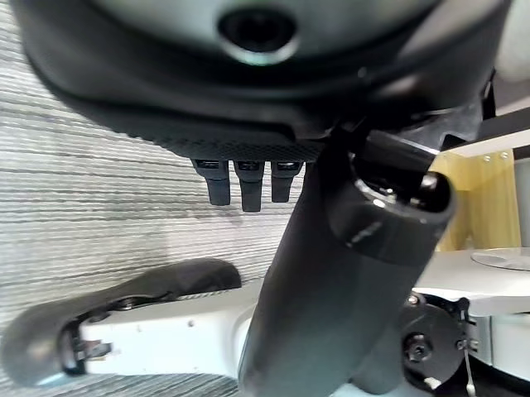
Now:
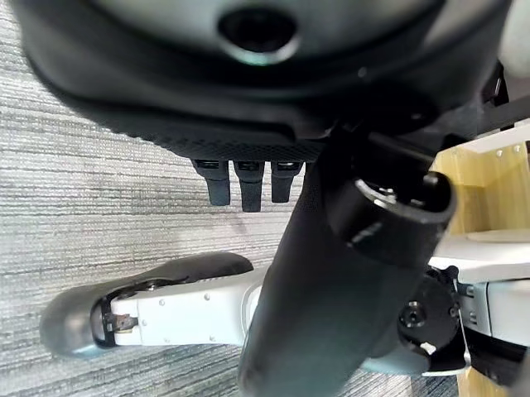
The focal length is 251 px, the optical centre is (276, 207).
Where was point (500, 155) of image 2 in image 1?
[488, 160]
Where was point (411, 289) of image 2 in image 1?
on the gripper
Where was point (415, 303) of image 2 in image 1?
[421, 337]
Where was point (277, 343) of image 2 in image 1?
on the gripper
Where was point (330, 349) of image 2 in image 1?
on the gripper
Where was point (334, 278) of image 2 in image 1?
on the gripper
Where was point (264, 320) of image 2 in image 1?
on the gripper
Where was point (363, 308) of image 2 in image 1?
on the gripper
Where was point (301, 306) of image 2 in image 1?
on the gripper
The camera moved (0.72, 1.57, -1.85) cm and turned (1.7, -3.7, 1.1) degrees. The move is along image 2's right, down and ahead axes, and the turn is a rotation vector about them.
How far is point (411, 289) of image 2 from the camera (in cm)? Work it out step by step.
In image 1: it moves with the camera, so can't triangulate
Estimated depth ≈ 6.0 cm
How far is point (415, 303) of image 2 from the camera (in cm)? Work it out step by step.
In image 1: (421, 337)
Lens distortion: small
With the camera's turn undone = (421, 337) rotated by (-1.7, 3.7, -1.1) degrees = (449, 349)
Parallax in y = 349 - 303 = 46 px
Pixels from centre = 349 - 207 = 142 px
Depth = (focal length * move down - pixels from centre * move ahead) / parallax = (251 * 1.57 - 142 * (-1.85)) / 46 = (394.07 - (-262.7)) / 46 = 656.77 / 46 = 14.3 cm
